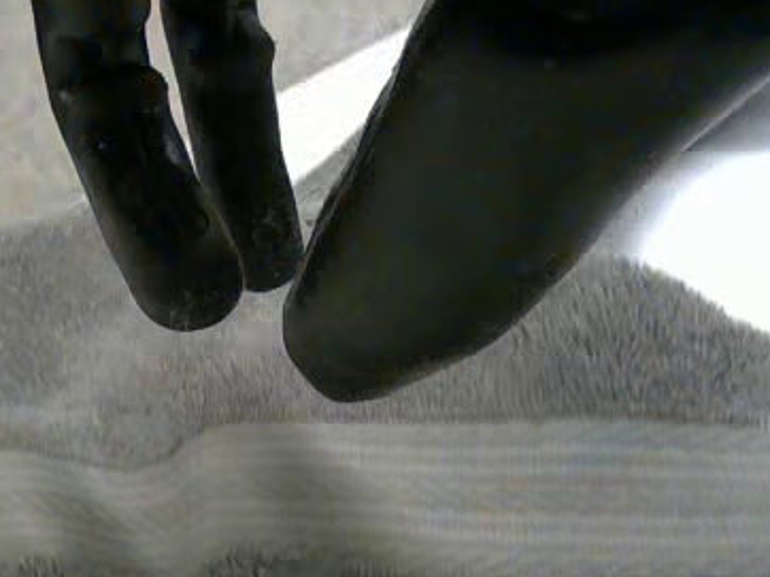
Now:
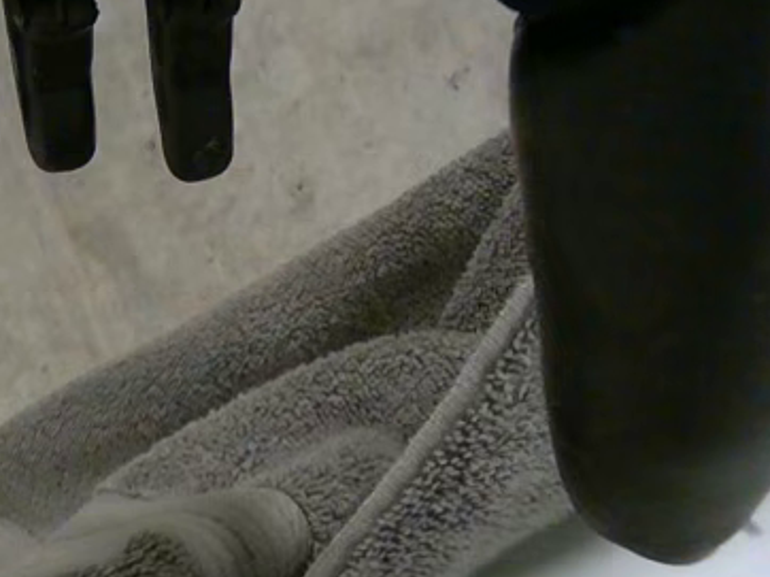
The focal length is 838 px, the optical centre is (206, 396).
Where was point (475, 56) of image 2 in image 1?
out of view
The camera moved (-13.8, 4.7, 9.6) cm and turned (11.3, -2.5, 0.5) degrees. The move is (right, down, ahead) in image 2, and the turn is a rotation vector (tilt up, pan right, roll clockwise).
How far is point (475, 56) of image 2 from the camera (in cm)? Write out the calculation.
Same point in image 1: out of view, so can't triangulate
Depth: about 77.4 cm
